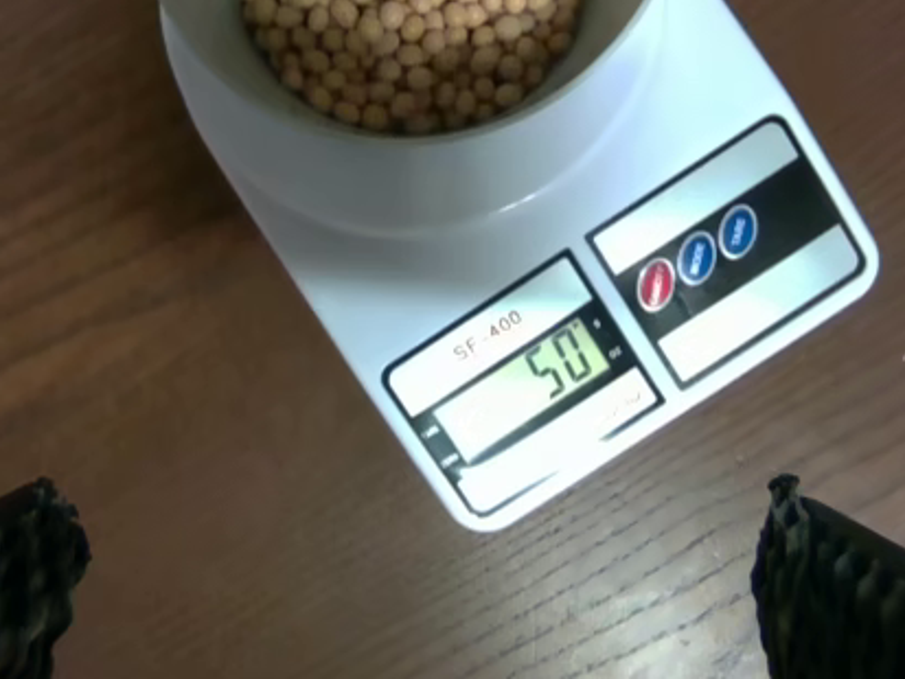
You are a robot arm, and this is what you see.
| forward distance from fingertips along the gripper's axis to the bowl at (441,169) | 4.0 inches |
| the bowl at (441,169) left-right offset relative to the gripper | 0.2 inches right |
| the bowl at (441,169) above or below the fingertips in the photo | above |
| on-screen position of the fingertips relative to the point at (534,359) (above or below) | below |
